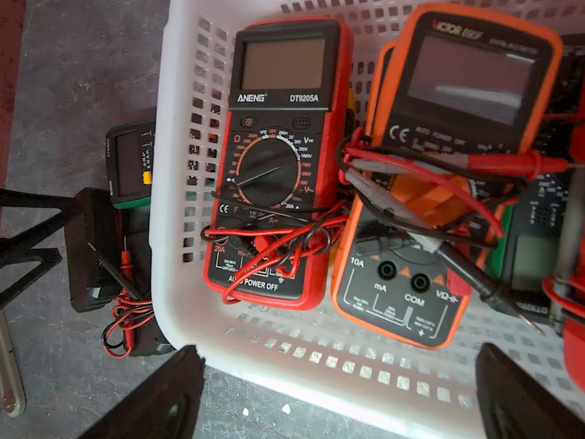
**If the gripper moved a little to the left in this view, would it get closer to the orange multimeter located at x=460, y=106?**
no

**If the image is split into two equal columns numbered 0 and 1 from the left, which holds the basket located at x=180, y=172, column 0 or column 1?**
column 0

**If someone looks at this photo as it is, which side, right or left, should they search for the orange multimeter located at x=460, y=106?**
right

